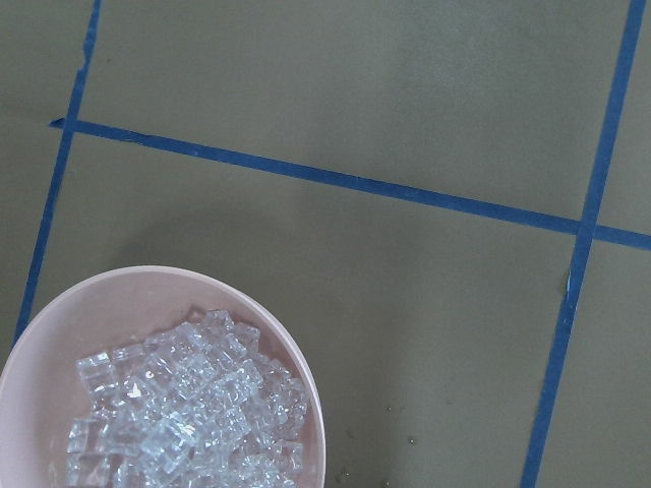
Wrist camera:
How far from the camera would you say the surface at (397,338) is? 13.4 inches
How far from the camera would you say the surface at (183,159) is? 14.5 inches
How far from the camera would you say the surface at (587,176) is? 12.8 inches
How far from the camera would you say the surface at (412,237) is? 13.4 inches
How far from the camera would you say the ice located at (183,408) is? 11.8 inches
